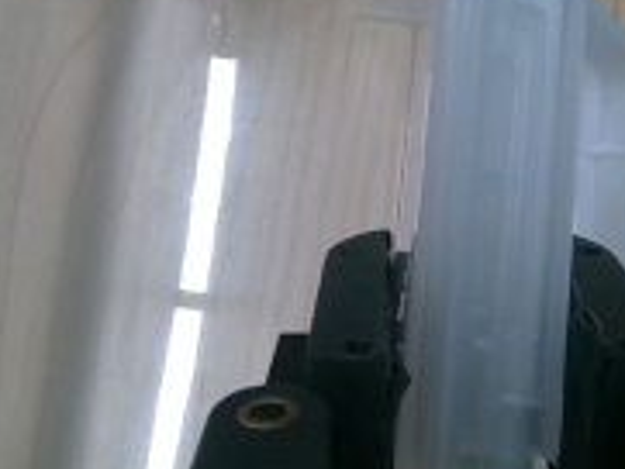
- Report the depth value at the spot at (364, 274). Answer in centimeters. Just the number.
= 9.4
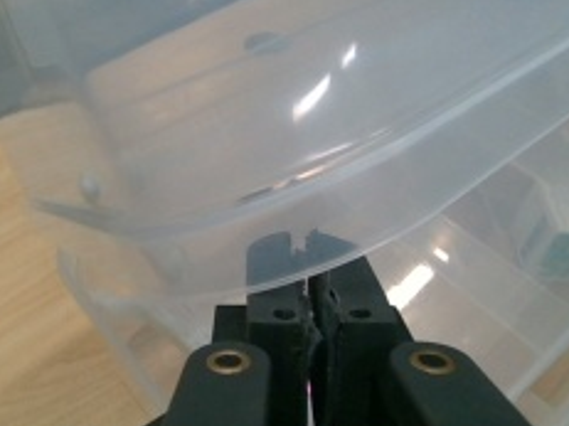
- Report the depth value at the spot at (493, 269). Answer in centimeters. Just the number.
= 35.8
